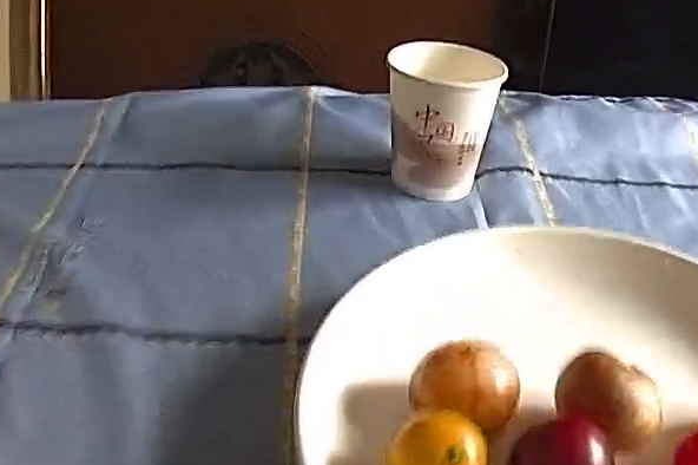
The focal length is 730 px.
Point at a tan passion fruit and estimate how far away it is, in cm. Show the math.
Pixel: (608, 399)
Opposite edges: (561, 370), (661, 429)
Span in the image = sqrt((661 - 561)**2 + (429 - 370)**2) = 116 px
Real span ~ 4.7 cm
Distance from the camera = focal length * real span / span in the image = 730 * 4.7 / 116 = 29.6 cm
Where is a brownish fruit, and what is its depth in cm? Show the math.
Pixel: (465, 382)
Opposite edges: (419, 364), (519, 399)
Span in the image = sqrt((519 - 419)**2 + (399 - 364)**2) = 106 px
Real span ~ 4.2 cm
Distance from the camera = focal length * real span / span in the image = 730 * 4.2 / 106 = 28.9 cm
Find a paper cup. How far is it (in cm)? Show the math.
Pixel: (446, 136)
Opposite edges: (389, 120), (492, 120)
Span in the image = 492 - 389 = 103 px
Real span ~ 6.1 cm
Distance from the camera = focal length * real span / span in the image = 730 * 6.1 / 103 = 43.2 cm
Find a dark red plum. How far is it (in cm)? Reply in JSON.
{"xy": [561, 459], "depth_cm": 24.8}
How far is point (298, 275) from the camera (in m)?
0.378
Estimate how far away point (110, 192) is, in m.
0.416
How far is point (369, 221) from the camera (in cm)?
42.5
